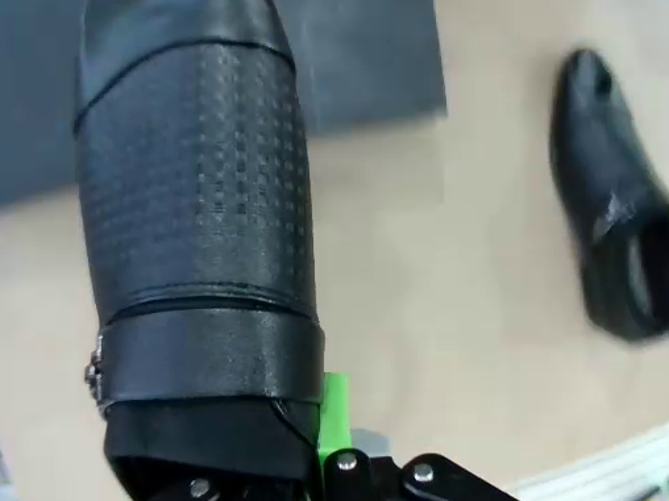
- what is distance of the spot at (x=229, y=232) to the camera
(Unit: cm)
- 11 cm
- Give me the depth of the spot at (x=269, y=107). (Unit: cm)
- 12 cm
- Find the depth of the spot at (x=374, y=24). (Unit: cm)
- 33 cm
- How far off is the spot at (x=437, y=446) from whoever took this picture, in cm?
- 42 cm
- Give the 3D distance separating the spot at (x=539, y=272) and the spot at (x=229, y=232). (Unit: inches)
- 15 in
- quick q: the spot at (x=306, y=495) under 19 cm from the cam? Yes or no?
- yes
